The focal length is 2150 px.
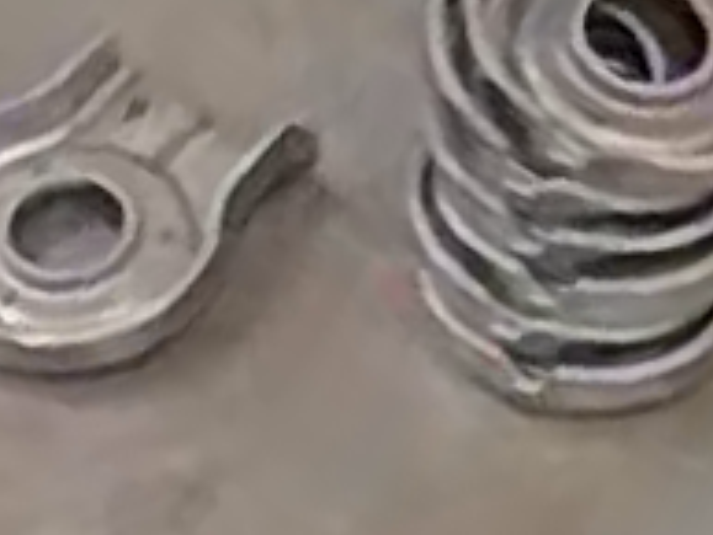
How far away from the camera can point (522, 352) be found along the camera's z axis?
64.1 cm

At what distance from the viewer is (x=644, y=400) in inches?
25.67

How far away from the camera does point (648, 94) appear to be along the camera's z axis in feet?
2.044

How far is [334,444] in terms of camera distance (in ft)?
2.166

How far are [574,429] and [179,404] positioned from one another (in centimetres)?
12.2

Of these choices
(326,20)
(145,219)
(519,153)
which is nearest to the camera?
(519,153)

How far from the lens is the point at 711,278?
623 mm

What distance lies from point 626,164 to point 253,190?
0.164 m

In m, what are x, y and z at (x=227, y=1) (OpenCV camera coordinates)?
(-0.047, -0.097, 0.785)

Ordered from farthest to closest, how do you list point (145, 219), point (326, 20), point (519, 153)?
point (326, 20) → point (145, 219) → point (519, 153)

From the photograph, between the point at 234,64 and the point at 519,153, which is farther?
the point at 234,64

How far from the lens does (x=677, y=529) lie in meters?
0.633

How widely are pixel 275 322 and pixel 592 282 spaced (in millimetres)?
120

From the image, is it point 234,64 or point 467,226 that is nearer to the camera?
point 467,226

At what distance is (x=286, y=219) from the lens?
0.715 metres

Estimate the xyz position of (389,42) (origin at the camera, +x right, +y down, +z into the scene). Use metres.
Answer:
(0.012, -0.079, 0.755)

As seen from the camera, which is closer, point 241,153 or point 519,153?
point 519,153

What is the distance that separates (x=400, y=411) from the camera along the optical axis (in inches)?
26.36

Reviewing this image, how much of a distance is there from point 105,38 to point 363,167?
0.116 m

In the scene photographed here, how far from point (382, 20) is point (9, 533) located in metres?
0.239

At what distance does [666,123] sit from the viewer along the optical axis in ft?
2.024

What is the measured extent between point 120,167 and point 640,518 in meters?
0.208

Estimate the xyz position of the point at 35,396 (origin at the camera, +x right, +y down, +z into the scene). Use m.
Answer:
(-0.099, 0.040, 0.663)
